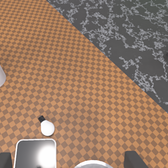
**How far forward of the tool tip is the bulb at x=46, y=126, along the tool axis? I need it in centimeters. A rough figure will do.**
15

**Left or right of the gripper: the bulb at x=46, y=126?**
left

